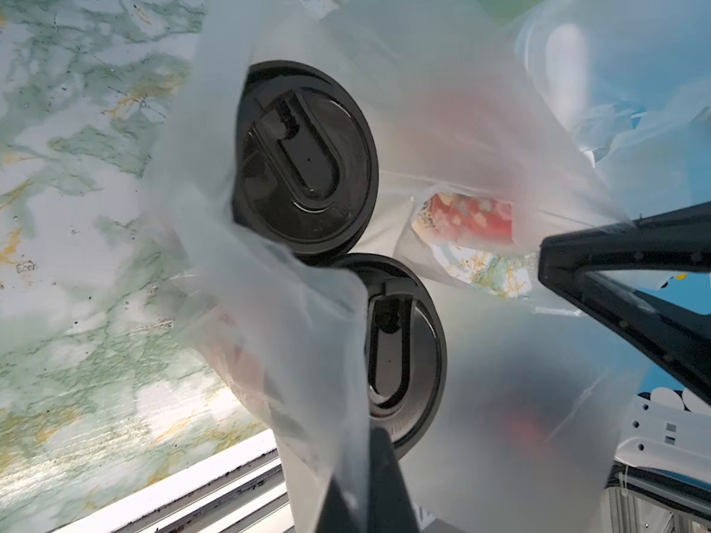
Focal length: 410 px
* **the black lid at pixel (405, 296) offset from the jaw tips along pointing direction:** 3.1 in
* **sideways offset of the black lid at pixel (405, 296) from fingertips:** Right 0.8 in
